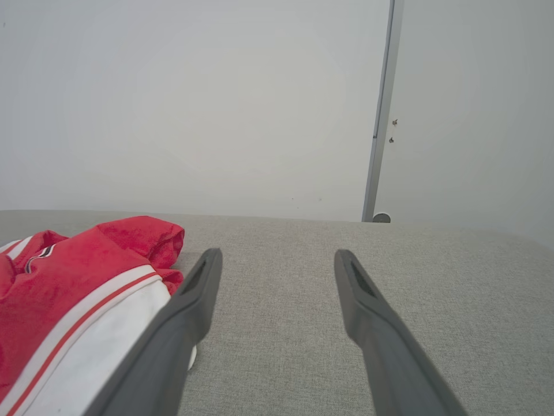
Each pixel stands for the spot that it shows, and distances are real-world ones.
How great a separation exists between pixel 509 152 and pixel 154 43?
2.534 feet

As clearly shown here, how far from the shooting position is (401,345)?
0.221 feet

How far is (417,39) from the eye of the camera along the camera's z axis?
21.37 inches

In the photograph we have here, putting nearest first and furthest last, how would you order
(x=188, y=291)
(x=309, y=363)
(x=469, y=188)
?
(x=188, y=291) → (x=309, y=363) → (x=469, y=188)

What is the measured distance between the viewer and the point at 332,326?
0.262m

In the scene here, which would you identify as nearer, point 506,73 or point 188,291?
point 188,291

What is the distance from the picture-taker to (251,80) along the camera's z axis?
1.846ft

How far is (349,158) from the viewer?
61.1 centimetres

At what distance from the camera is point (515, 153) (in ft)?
2.023

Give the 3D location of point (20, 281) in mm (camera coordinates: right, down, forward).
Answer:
(-181, 52, 197)

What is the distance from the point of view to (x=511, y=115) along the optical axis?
0.583 m

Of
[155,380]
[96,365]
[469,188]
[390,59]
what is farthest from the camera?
[469,188]

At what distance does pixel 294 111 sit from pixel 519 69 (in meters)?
0.443

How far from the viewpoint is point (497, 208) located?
68.0 centimetres

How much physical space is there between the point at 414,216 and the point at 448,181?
114 mm

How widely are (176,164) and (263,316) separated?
1.622 ft

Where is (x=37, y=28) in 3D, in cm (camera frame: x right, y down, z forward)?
(-48.8, -36.6, 55.9)

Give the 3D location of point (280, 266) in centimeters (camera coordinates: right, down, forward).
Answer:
(0.4, 7.0, 34.0)

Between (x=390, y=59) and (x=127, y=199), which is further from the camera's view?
(x=127, y=199)

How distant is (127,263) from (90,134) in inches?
22.06

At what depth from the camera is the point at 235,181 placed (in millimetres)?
668

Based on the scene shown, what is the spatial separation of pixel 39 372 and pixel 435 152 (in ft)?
2.384

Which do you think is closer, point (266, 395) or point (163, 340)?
point (163, 340)
